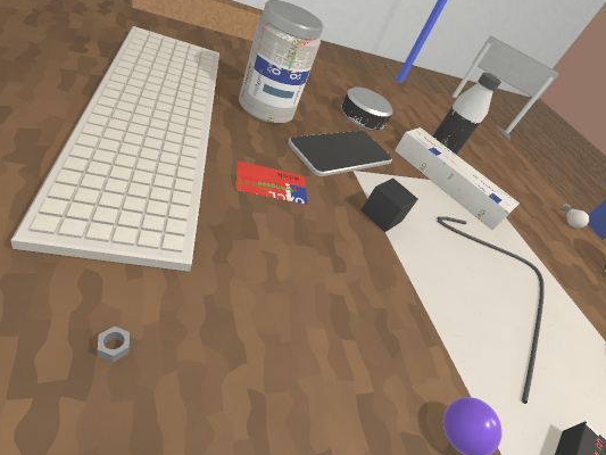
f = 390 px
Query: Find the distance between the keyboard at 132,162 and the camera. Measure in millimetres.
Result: 384
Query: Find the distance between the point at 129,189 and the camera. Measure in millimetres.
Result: 362
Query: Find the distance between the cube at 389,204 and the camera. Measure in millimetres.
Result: 454
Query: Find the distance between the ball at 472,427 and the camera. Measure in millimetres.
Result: 284
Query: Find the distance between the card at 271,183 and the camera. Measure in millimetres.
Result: 461
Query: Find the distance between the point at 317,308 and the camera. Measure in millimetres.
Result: 358
